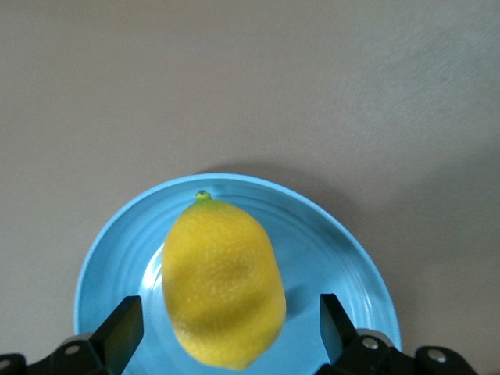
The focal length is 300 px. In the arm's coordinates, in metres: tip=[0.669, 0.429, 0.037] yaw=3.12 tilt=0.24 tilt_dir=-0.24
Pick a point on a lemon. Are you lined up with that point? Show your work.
Lemon: pixel (223, 282)
Spot straight below the gripper: (232, 298)
Error right in the picture ≈ 0.006 m, ignoring height (the point only appears left of the landing spot because of the viewpoint)
Error up in the picture ≈ 0.021 m
Picture right, in the arm's axes = (cos(yaw), sin(yaw)) = (cos(3.12), sin(3.12)) = (-1.000, 0.022)
Picture up, in the arm's axes = (-sin(yaw), cos(yaw)) = (-0.022, -1.000)
Move = error right × picture right + error up × picture up = 0.006 × (-1.000, 0.022) + 0.021 × (-0.022, -1.000) = (-0.006, -0.021) m
New position = tip + move = (0.669, 0.429) + (-0.006, -0.021) = (0.663, 0.408) m
Distance to move = √((-0.006)² + (-0.021)²) = 0.022 m
Lined up (within 0.02 m)? 0.022 ≥ 0.02, so no
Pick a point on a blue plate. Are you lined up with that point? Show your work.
Blue plate: pixel (110, 266)
Spot straight below the gripper: (232, 298)
Error right in the picture ≈ -0.085 m
Error up in the picture ≈ 0.009 m
Picture right, in the arm's axes = (cos(yaw), sin(yaw)) = (cos(3.12), sin(3.12)) = (-1.000, 0.022)
Picture up, in the arm's axes = (-sin(yaw), cos(yaw)) = (-0.022, -1.000)
Move = error right × picture right + error up × picture up = -0.085 × (-1.000, 0.022) + 0.009 × (-0.022, -1.000) = (0.085, -0.011) m
New position = tip + move = (0.669, 0.429) + (0.085, -0.011) = (0.754, 0.418) m
Distance to move = √(0.085² + (-0.011)²) = 0.086 m
Lined up (within 0.02 m)? 0.086 ≥ 0.02, so no
